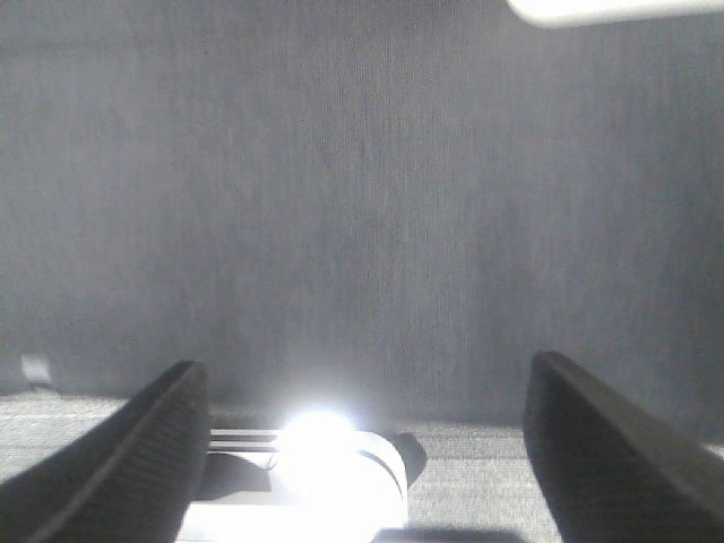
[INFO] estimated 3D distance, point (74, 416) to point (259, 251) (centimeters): 16
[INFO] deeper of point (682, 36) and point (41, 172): point (41, 172)
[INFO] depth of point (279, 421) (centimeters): 36
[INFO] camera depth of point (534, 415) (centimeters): 12
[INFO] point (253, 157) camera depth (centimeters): 37
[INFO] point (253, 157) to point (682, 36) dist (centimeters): 27
